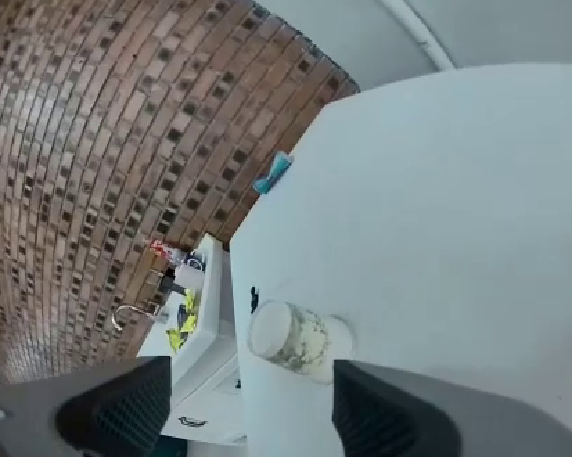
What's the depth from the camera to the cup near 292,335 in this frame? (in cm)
15.7
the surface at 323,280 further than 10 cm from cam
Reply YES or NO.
YES
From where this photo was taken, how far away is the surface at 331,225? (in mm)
329
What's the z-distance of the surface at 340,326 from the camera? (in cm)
19.3
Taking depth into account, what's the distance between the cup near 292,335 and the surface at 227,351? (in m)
0.419
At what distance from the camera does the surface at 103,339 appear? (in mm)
867
